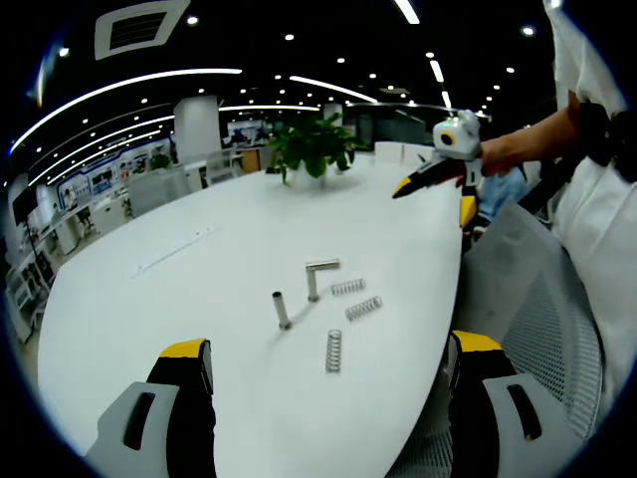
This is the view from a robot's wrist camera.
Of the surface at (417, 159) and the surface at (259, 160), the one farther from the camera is the surface at (259, 160).
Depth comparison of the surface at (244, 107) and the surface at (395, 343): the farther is the surface at (244, 107).
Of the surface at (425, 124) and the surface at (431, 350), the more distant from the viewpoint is the surface at (425, 124).
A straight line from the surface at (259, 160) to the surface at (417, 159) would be 3.79m long.
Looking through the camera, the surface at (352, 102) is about 5.19m away.
